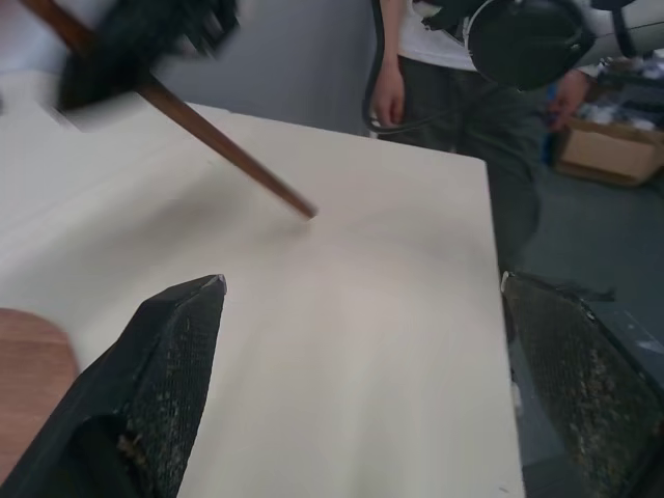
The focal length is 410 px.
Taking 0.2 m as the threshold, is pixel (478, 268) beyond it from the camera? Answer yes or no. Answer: Yes.
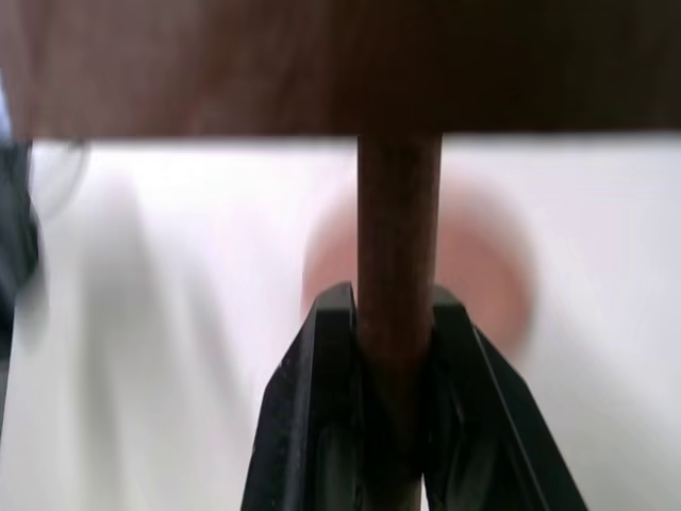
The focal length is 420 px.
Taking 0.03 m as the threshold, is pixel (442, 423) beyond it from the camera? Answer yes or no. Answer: Yes.
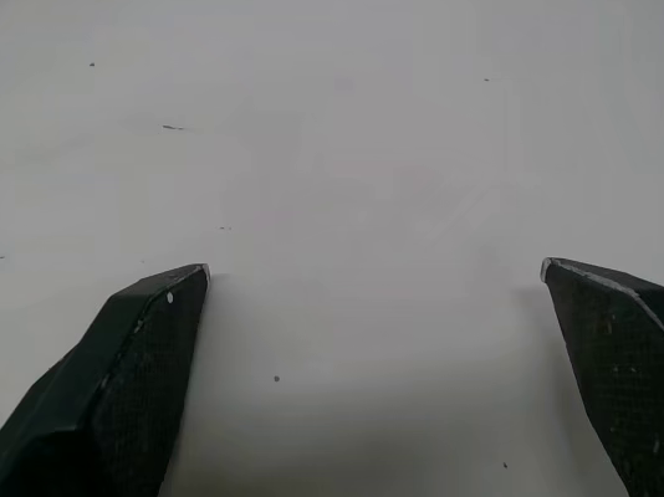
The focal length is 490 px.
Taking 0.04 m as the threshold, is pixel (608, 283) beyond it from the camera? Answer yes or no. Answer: Yes.
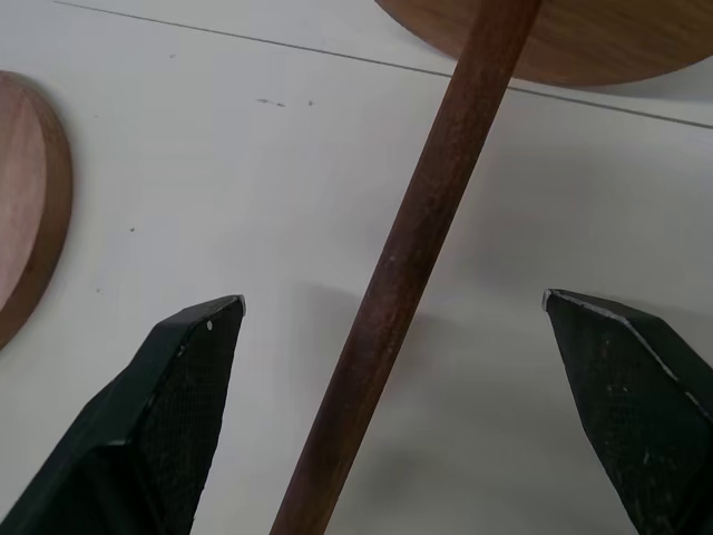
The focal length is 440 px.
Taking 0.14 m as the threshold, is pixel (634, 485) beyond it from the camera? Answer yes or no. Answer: No.
